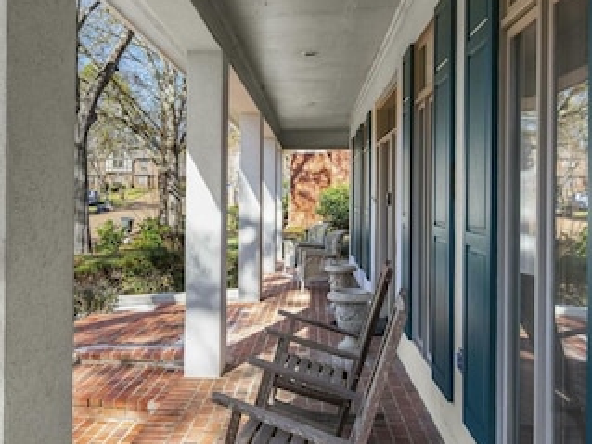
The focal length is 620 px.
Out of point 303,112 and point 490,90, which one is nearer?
point 490,90

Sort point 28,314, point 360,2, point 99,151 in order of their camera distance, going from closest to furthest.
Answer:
point 28,314 → point 360,2 → point 99,151

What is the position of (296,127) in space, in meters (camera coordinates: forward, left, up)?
(13.81, 0.04, 2.11)

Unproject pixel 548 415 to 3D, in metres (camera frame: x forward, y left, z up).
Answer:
(2.37, -0.88, -0.68)

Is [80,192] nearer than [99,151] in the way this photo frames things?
Yes

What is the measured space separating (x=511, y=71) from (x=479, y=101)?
0.70 feet

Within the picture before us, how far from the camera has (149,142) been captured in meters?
15.7

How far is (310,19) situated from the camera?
525 centimetres

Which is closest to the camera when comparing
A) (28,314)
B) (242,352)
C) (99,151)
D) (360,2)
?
(28,314)

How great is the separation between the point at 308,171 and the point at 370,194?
12.3m

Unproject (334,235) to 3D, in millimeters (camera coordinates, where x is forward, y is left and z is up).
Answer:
(11259, -654, -218)

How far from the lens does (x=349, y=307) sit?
5.43m

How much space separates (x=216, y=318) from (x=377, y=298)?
1.89 metres

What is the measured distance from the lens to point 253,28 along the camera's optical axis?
5.51m

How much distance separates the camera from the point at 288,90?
8878 millimetres

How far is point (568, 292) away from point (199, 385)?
3241 mm

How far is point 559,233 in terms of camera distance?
7.47 feet

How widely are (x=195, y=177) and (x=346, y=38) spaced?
207 centimetres

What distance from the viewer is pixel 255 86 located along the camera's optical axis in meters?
7.71

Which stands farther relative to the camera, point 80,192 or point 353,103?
point 80,192

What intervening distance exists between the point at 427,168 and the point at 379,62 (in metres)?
2.57

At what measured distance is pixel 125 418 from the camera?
13.8 feet

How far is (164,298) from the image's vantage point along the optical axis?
8831 mm
